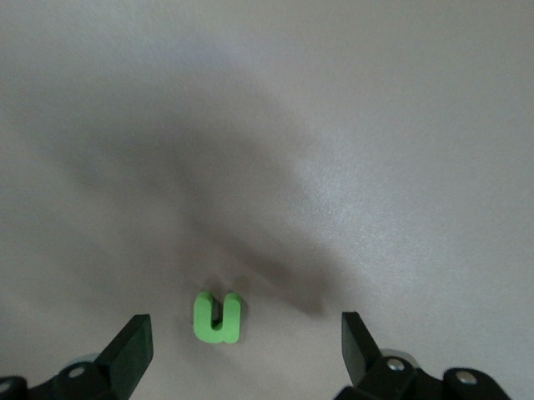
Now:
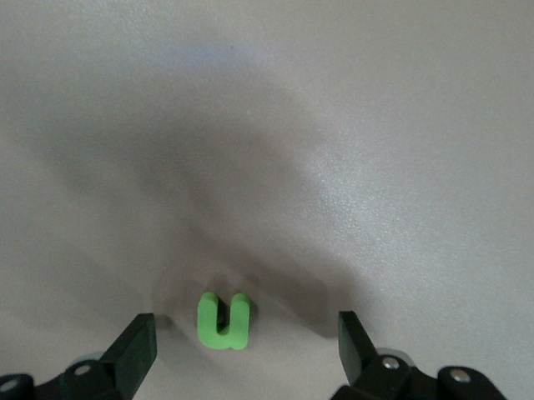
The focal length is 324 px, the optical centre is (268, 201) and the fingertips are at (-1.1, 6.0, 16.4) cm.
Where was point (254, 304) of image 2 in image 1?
[246, 302]
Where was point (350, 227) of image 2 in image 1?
[341, 226]
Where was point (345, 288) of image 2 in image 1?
[337, 283]
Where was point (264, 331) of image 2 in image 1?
[255, 323]
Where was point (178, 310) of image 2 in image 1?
[177, 302]
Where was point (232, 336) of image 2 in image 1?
[225, 332]
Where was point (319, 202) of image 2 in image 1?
[310, 201]
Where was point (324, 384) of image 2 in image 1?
[315, 369]
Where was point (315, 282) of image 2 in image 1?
[307, 278]
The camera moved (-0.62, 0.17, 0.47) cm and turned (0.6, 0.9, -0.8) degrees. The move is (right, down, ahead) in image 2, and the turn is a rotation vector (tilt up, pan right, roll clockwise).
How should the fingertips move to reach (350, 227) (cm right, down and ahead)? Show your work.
Match in image 1: (341, 226)
Lens distortion: small, but there's too little parallax to triangulate reliably
Estimated depth ≈ 14.8 cm
Right of the camera = (x − centre x) × depth / focal length = (350 − 268) × 14.8 / 324 = 3.7 cm
Down from the camera = (y − centre y) × depth / focal length = (227 − 201) × 14.8 / 324 = 1.2 cm
From the fingertips = (right, down, depth) − fingertips = (3.7, 1.2, 14.8) − (-1.1, 6.0, 16.4) = (4.8, -4.8, -1.6) cm
Between the fingers? no
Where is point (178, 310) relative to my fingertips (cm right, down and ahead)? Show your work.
Match in image 1: (177, 302)
Lens distortion: small
With the camera's turn undone = (177, 302) rotated by (-0.6, -0.9, 0.8) degrees = (170, 305)
Parallax in x = 170 − 178 = -8 px, too small to triangulate
Estimated depth ≈ 15.2 cm
Right of the camera = (x − centre x) × depth / focal length = (178 − 268) × 15.2 / 324 = -4.2 cm
Down from the camera = (y − centre y) × depth / focal length = (310 − 201) × 15.2 / 324 = 5.1 cm
From the fingertips = (right, down, depth) − fingertips = (-4.2, 5.1, 15.2) − (-1.1, 6.0, 16.4) = (-3.1, -0.9, -1.2) cm
Between the fingers? maybe
